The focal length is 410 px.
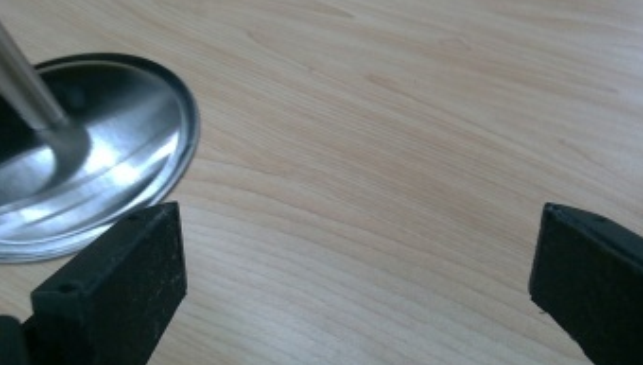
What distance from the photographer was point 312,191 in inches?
8.27

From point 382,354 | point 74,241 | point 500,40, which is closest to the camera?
point 382,354

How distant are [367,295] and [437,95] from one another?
13.5 centimetres

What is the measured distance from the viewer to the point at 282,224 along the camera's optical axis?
0.199m

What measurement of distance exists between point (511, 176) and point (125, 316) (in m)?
0.200

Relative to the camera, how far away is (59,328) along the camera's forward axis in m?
0.059

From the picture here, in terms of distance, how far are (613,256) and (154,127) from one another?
0.219m

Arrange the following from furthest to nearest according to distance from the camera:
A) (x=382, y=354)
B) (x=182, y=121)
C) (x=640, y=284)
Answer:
(x=182, y=121) → (x=382, y=354) → (x=640, y=284)

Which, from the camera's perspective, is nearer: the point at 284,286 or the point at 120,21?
the point at 284,286

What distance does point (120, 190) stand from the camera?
20.7cm

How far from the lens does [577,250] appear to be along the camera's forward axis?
81 millimetres

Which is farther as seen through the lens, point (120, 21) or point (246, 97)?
point (120, 21)

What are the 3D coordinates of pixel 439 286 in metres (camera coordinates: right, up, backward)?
(0.052, -0.046, -0.181)

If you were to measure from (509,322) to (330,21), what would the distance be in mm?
224

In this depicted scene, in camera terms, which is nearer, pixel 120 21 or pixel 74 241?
pixel 74 241

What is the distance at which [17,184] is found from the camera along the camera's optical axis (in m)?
0.207

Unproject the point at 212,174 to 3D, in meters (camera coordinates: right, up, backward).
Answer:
(-0.057, 0.004, -0.216)

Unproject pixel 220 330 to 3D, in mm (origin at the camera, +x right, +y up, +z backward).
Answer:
(-42, -62, -170)

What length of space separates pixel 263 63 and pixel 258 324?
0.550ft

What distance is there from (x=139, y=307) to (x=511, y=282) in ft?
0.531

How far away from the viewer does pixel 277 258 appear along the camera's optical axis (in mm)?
189

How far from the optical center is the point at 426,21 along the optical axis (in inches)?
11.56

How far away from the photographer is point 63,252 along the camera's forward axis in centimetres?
18.8
